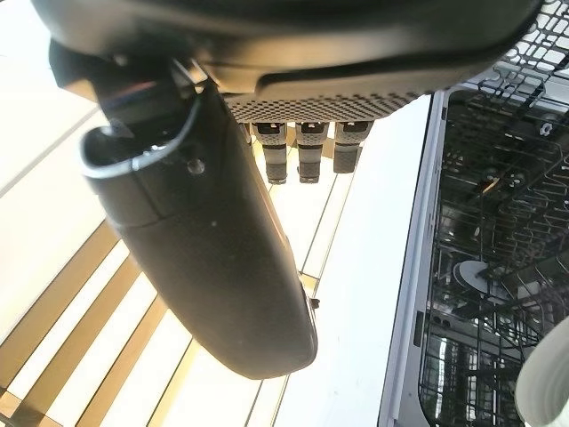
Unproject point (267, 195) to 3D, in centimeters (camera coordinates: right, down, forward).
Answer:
(-0.4, -0.7, 6.8)

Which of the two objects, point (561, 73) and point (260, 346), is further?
point (561, 73)

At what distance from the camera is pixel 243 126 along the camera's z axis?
0.10 metres

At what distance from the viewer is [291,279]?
76mm

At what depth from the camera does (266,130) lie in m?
0.13

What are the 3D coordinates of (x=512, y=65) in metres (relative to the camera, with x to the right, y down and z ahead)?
(0.333, -0.230, 0.391)

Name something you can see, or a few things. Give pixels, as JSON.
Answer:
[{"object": "plate", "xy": [472, 270]}]

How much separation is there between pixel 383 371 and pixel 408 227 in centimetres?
15.1

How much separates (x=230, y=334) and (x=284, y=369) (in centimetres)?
2.6

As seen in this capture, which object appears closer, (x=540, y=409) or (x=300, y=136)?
(x=300, y=136)

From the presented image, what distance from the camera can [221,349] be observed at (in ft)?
0.26

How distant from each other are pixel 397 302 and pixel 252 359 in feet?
0.69

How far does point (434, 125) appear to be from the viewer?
0.40 meters

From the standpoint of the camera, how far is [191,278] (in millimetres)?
63

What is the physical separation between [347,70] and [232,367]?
8.5 centimetres

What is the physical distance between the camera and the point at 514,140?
46.0cm

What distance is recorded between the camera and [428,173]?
13.42 inches
